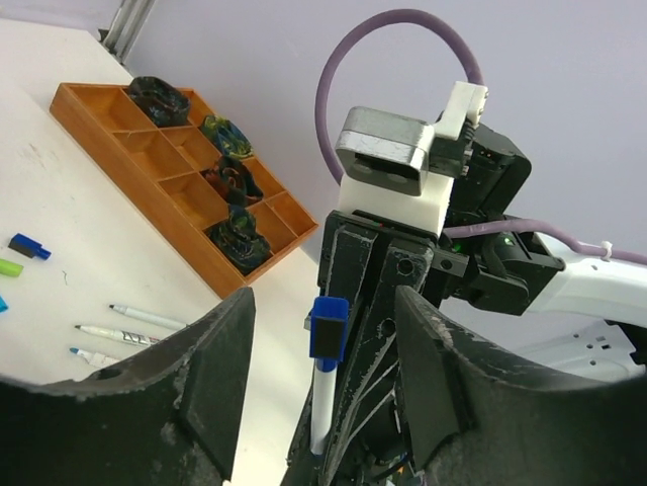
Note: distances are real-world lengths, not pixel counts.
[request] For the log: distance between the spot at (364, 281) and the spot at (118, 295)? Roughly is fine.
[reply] 33 cm
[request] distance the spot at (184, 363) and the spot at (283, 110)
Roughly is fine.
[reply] Just about 68 cm.
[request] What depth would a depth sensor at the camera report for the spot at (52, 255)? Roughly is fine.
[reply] The camera is 40 cm from the spot at (52, 255).
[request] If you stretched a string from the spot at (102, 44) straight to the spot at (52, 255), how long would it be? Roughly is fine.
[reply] I'd say 53 cm.
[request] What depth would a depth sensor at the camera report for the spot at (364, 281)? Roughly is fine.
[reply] Depth: 20 cm.
